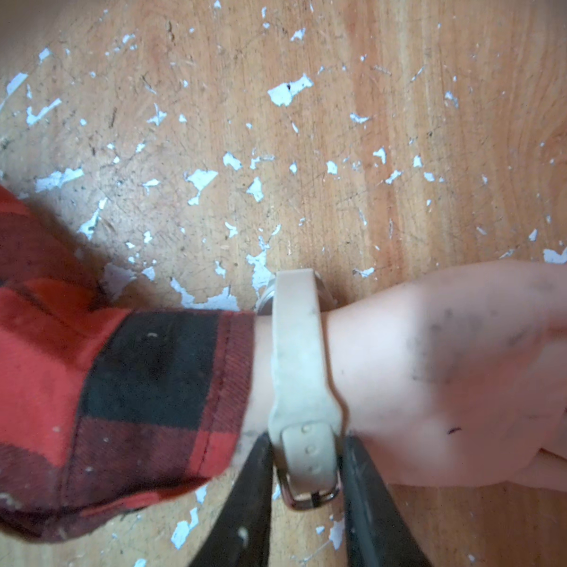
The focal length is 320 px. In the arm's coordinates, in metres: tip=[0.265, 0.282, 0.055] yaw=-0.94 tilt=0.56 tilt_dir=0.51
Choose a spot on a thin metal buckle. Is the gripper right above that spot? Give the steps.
Thin metal buckle: at (319, 499)
Where the gripper would land: (309, 457)
Offset right in the image: about 0.003 m
Offset up in the image: about -0.008 m
Image right, in the arm's axes = (cos(yaw), sin(yaw)) = (cos(-0.94), sin(-0.94)) = (0.590, -0.808)
Image up, in the arm's axes = (-sin(yaw), cos(yaw)) = (0.808, 0.590)
Move = offset right * image right + offset up * image up = 0.003 * (0.590, -0.808) + (-0.008) * (0.808, 0.590) = (-0.005, -0.007) m
New position = tip + move = (0.265, 0.282) + (-0.005, -0.007) = (0.260, 0.275) m
Length of the move = sqrt((-0.005)^2 + (-0.007)^2) = 0.009 m
Lined up (within 0.02 m)? 0.009 < 0.02, so yes
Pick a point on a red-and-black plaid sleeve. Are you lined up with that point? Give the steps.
Red-and-black plaid sleeve: at (64, 408)
Where the gripper would land: (309, 457)
Offset right in the image: about -0.067 m
Offset up in the image: about 0.015 m
Image right, in the arm's axes = (cos(yaw), sin(yaw)) = (cos(-0.94), sin(-0.94)) = (0.590, -0.808)
Image up, in the arm's axes = (-sin(yaw), cos(yaw)) = (0.808, 0.590)
Move = offset right * image right + offset up * image up = -0.067 * (0.590, -0.808) + 0.015 * (0.808, 0.590) = (-0.027, 0.063) m
New position = tip + move = (0.265, 0.282) + (-0.027, 0.063) = (0.238, 0.345) m
Length of the move = sqrt((-0.027)^2 + 0.063^2) = 0.069 m
Lined up (within 0.02 m)? 0.069 >= 0.02, so no
